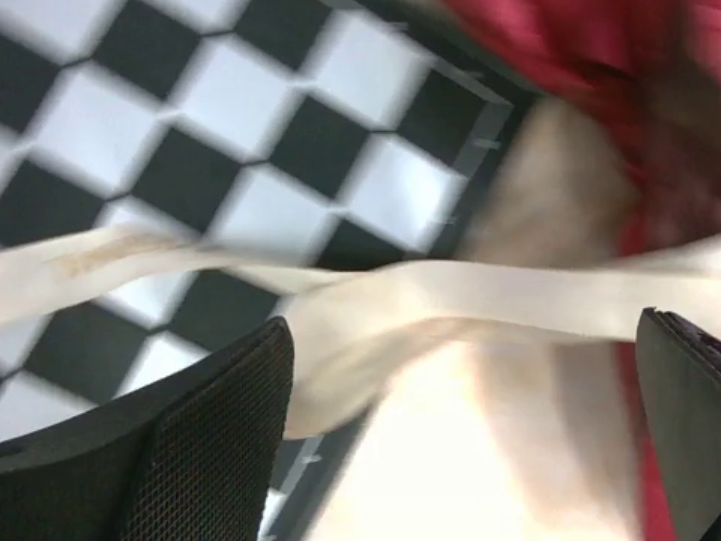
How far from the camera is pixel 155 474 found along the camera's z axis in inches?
3.42

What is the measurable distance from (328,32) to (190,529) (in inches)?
7.97

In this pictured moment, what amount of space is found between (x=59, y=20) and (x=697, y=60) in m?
0.219

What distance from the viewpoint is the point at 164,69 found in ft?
0.824

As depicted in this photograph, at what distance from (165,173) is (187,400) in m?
0.169

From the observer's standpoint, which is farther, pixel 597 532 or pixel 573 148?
pixel 597 532

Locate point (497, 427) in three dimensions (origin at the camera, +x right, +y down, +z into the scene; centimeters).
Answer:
(6.2, 7.0, 28.7)

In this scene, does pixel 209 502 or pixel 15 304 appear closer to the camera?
pixel 209 502

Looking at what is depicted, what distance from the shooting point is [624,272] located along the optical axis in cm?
20.2

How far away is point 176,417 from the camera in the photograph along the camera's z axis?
9.4 cm

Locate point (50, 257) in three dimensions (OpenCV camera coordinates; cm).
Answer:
(-10.9, -0.5, 25.3)

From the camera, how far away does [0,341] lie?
0.254 meters

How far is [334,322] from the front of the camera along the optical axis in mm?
259

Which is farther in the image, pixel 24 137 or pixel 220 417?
pixel 24 137

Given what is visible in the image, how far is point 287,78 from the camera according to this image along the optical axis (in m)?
0.254

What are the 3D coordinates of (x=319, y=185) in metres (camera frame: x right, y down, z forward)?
(-0.015, -0.033, 0.257)

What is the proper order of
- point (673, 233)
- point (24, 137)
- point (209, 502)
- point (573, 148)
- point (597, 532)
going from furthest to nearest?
point (597, 532)
point (573, 148)
point (24, 137)
point (673, 233)
point (209, 502)

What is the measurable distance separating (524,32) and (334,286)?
0.119 meters

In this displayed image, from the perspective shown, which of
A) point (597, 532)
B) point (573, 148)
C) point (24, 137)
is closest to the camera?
point (24, 137)

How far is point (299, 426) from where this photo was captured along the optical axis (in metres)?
0.261

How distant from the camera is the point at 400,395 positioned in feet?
0.931

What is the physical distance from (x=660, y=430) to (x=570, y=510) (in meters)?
0.187

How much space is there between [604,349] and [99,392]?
20.8cm
